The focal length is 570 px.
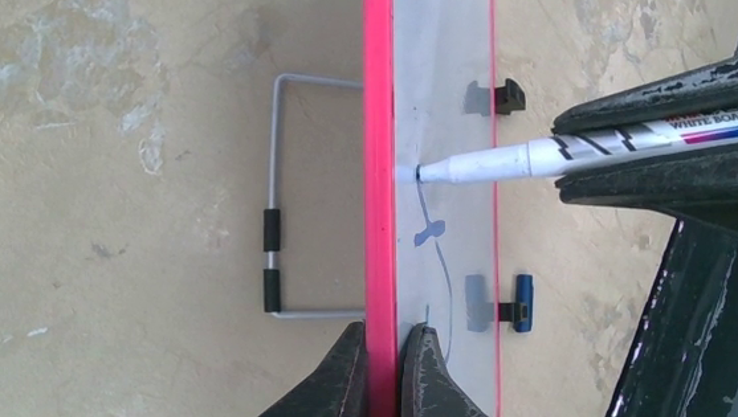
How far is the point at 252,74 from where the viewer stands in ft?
1.207

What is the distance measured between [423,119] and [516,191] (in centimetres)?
27.7

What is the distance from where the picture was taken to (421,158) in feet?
0.492

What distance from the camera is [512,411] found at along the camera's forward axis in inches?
15.44

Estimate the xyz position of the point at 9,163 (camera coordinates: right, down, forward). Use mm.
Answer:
(-192, -24, 325)

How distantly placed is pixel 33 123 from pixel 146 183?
6.4cm

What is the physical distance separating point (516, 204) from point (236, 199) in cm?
19.6

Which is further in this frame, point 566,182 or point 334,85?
point 334,85

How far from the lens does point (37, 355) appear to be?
12.52 inches

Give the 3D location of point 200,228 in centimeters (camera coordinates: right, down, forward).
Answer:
(-9.9, 1.2, 34.9)

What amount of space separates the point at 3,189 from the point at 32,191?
0.013 m

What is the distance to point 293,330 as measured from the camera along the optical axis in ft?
1.172

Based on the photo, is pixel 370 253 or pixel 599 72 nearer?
pixel 370 253

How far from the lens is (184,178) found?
350 mm

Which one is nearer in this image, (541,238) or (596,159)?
(596,159)

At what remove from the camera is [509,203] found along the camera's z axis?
1.346ft

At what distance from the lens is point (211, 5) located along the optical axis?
0.365m
